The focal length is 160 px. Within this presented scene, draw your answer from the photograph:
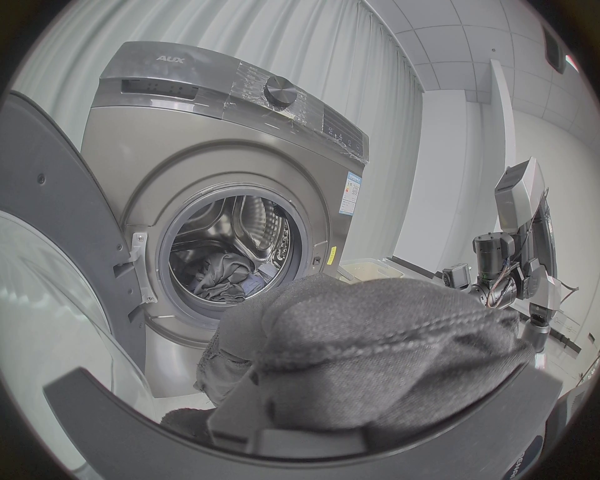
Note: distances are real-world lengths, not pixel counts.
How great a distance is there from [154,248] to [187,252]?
318mm

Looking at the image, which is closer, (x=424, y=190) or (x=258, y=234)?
(x=258, y=234)

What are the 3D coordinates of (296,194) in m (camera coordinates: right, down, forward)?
(-0.007, -0.095, 0.329)

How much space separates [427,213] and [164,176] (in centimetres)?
270.7

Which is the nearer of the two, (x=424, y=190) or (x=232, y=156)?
(x=232, y=156)

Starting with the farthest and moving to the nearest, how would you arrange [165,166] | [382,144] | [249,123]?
[382,144] → [249,123] → [165,166]

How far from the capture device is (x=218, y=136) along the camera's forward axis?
0.203 metres

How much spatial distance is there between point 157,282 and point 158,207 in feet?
0.419

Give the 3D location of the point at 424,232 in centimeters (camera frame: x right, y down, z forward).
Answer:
(180.9, -11.4, 199.5)

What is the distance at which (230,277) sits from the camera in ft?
1.412

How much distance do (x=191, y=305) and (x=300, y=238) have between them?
28.4 centimetres

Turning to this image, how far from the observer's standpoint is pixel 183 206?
212 millimetres

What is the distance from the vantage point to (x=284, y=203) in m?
0.313

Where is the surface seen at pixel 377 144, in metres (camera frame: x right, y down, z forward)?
(0.703, -0.874, 1.265)

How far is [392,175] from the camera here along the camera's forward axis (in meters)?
1.598

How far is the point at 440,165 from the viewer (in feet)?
5.674

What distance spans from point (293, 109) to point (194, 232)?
457 mm

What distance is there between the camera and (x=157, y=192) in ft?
0.604

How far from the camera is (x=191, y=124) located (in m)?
0.174

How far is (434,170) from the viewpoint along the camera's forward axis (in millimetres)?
1805

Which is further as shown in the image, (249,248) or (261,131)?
(249,248)

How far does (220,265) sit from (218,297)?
3.48 inches

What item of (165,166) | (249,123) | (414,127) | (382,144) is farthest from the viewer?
(414,127)
